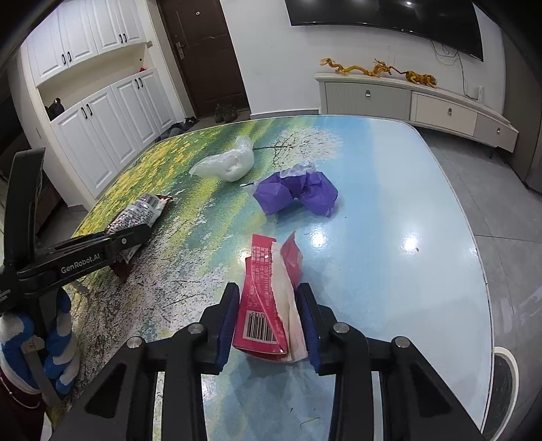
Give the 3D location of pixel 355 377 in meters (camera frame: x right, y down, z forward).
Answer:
(0.028, 0.044, 0.050)

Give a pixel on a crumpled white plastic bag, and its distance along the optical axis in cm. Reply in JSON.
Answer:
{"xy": [227, 163], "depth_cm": 21.1}

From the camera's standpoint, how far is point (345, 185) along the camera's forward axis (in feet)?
0.624

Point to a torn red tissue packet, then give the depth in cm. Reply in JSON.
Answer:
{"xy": [268, 299], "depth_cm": 10.8}

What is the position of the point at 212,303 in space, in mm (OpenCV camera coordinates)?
(-39, 48, 140)

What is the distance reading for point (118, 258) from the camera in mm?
166

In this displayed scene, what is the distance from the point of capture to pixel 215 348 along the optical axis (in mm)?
69

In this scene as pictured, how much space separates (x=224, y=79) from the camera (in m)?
1.831

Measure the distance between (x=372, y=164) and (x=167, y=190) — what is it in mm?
263

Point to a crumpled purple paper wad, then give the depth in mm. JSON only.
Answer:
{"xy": [298, 193], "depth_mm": 164}

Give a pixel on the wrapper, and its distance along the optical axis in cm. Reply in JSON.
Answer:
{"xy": [142, 210], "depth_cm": 19.3}

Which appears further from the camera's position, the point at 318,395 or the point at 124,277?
the point at 124,277

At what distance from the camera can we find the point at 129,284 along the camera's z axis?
0.166 m

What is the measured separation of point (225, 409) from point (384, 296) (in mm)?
121

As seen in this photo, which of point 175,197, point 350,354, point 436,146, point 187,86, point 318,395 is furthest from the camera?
point 187,86

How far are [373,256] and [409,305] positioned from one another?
0.148ft

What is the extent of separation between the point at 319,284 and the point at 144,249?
0.579 feet

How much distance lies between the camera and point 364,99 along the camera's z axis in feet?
3.325

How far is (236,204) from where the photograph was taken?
0.671 ft

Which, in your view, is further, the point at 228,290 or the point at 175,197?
the point at 175,197

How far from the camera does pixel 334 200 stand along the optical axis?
0.166m
